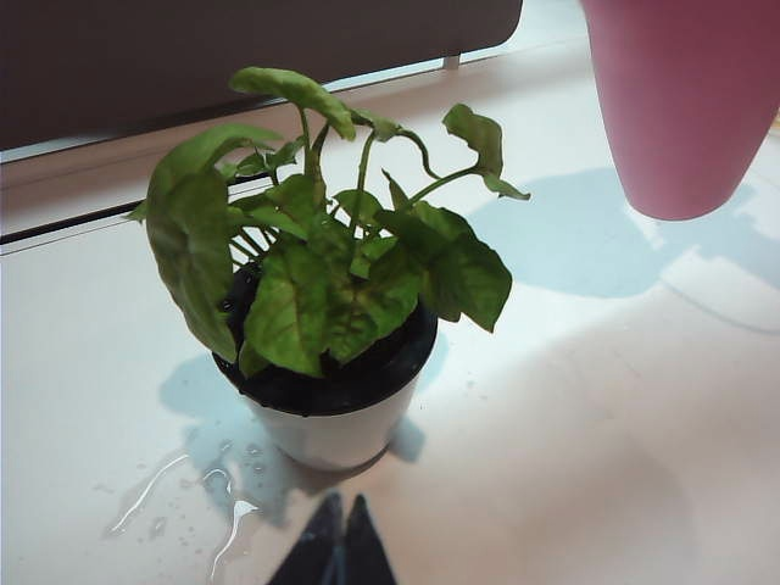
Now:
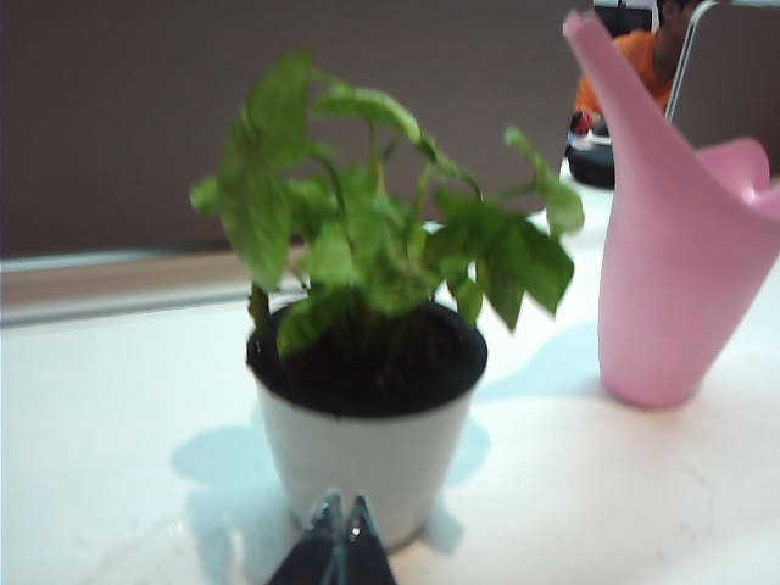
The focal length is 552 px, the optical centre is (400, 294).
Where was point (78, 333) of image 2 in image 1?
[35, 260]
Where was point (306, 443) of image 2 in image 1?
[280, 423]
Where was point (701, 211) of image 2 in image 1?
[651, 136]
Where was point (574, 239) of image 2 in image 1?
[537, 80]
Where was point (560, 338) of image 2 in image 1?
[515, 218]
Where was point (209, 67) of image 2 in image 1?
out of view
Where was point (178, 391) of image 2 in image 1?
[151, 321]
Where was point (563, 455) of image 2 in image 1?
[512, 352]
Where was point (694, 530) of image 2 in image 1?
[618, 416]
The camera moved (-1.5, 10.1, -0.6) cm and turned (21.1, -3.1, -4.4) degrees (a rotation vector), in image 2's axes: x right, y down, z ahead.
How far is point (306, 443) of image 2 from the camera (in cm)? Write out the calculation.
Same point in image 1: (280, 423)
Lens distortion: small
With the camera's turn undone = (280, 423) rotated by (-21.1, 3.1, 4.4) degrees = (274, 655)
Disparity in y = 655 - 443 = 212 px
Pixels from centre = 655 - 294 = 361 px
Depth = (focal length · move down - pixels from centre · move ahead) / disparity = (552 · 10.1 - 361 · (-0.6)) / 212 = (5575.2 - (-216.6)) / 212 = 5791.8 / 212 = 27.3 cm
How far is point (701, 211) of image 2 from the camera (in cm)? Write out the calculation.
Same point in image 1: (651, 136)
Lens distortion: small
With the camera's turn undone = (651, 136) rotated by (-21.1, 3.1, 4.4) degrees = (684, 363)
Disparity in y = 363 - 211 = 152 px
Pixels from centre = 363 - 294 = 69 px
Depth = (focal length · move down - pixels from centre · move ahead) / disparity = (552 · 10.1 - 69 · (-0.6)) / 152 = (5575.2 - (-41.4)) / 152 = 5616.6 / 152 = 37.0 cm
